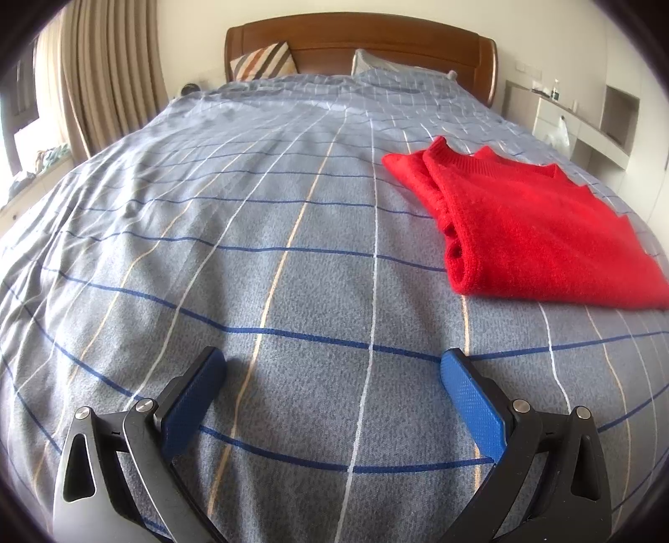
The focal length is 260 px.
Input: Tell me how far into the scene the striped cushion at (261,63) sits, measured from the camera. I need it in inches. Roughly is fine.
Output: 45 inches, roughly.
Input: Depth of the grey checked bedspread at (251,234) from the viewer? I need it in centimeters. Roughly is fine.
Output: About 15 centimeters.
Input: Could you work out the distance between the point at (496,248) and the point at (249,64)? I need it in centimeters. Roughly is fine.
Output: Straight line: 175 centimeters.
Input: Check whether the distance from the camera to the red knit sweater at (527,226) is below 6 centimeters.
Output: No
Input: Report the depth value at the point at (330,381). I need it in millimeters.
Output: Roughly 87 millimeters from the viewpoint.
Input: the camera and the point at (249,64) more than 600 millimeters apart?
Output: Yes
